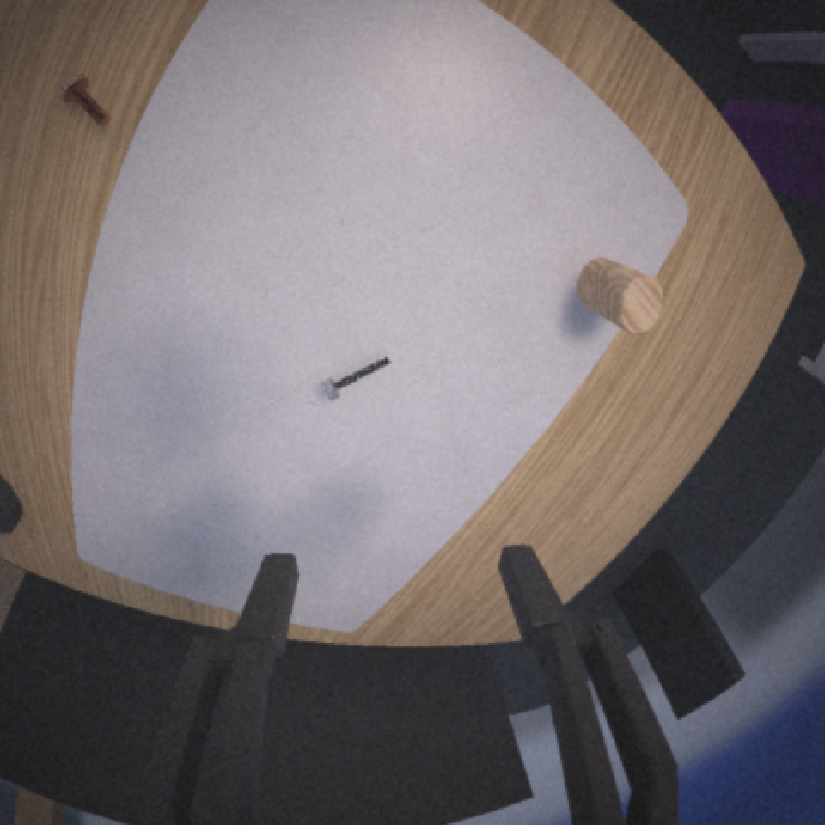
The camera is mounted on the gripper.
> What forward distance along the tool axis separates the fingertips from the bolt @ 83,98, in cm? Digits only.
7.4
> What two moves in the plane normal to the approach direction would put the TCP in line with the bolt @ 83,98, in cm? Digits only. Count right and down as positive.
-17.3, -22.2
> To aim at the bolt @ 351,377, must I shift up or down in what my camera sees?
up
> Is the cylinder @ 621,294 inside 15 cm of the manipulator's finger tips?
No
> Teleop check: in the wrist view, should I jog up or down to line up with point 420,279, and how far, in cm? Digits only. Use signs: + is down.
-9.3
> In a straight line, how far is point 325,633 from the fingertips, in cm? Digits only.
39.9
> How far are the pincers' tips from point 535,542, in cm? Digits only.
32.1
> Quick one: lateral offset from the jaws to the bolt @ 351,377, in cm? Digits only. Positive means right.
-2.4
